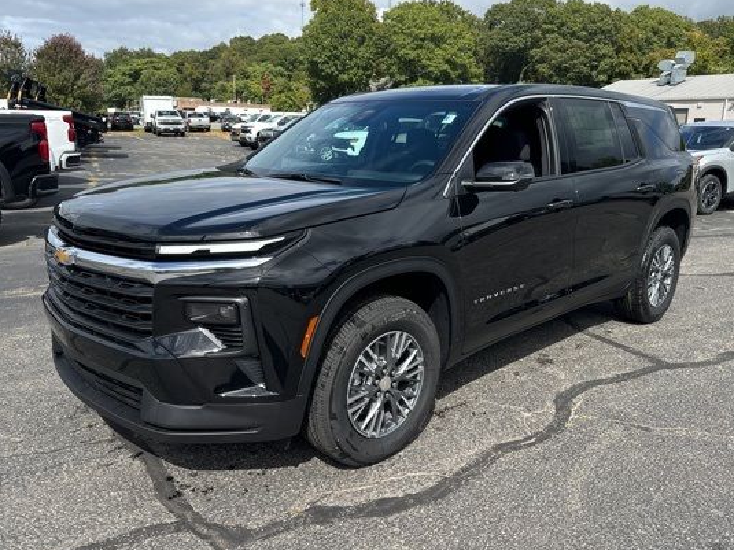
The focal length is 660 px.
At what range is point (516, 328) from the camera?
3.97 m

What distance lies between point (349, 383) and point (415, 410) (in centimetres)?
55

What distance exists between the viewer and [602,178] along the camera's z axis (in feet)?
14.8

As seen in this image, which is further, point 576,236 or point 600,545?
point 576,236

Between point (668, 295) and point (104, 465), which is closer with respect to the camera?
point (104, 465)

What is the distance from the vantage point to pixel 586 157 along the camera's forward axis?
4.43 metres

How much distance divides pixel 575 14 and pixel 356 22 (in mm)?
32617

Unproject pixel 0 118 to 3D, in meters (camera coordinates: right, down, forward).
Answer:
(-4.51, -1.92, 8.15)

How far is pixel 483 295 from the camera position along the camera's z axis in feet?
11.8

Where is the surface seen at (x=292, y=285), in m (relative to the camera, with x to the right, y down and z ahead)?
(-0.30, 0.04, 2.68)

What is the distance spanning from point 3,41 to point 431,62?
1241 inches

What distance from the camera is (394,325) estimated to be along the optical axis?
311 cm

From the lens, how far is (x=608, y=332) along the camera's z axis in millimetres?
5347

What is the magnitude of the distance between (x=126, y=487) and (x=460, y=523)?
151 cm

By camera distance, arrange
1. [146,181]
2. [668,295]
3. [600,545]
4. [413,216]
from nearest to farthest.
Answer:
[600,545] < [413,216] < [146,181] < [668,295]

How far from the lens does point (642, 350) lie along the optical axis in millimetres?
4956

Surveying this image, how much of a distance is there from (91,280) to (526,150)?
2.60m

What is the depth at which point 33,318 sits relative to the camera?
18.1ft

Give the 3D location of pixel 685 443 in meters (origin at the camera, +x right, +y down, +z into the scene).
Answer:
(1.70, 0.90, 3.53)

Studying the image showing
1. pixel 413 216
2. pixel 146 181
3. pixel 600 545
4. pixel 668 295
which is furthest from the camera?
pixel 668 295

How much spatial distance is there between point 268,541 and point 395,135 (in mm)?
2286

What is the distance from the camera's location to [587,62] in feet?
214

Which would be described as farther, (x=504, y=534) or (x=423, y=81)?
(x=423, y=81)
